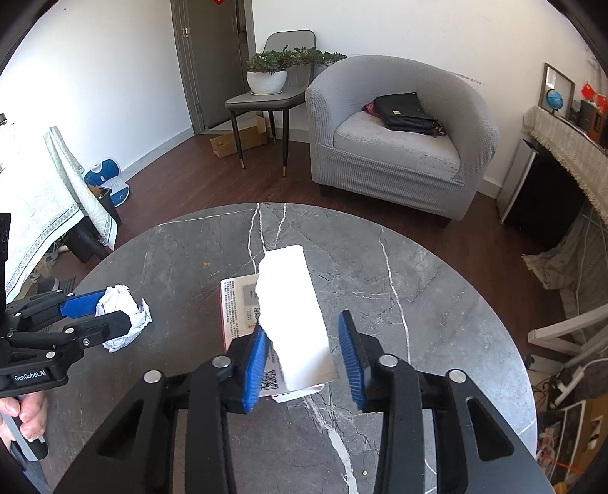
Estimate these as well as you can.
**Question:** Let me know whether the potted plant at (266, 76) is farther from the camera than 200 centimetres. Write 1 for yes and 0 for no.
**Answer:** 0

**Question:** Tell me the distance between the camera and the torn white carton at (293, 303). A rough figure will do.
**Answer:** 11 centimetres

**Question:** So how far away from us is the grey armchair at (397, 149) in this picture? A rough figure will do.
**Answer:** 73 centimetres

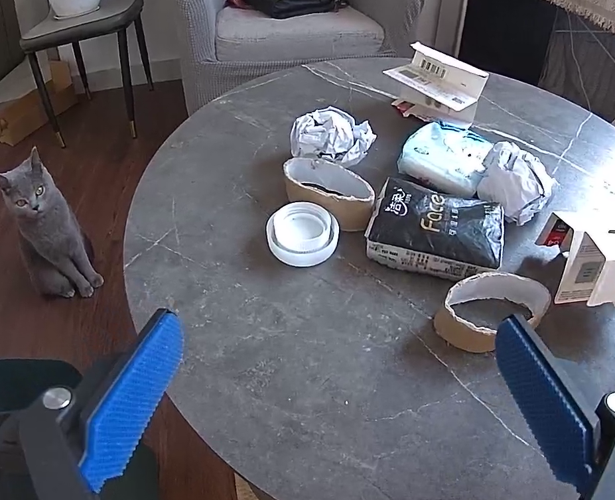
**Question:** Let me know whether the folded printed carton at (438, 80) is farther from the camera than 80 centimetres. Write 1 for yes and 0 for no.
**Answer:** 0

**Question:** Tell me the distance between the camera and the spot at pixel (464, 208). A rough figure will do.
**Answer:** 22 centimetres

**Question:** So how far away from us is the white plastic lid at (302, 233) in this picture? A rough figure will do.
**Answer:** 22 centimetres

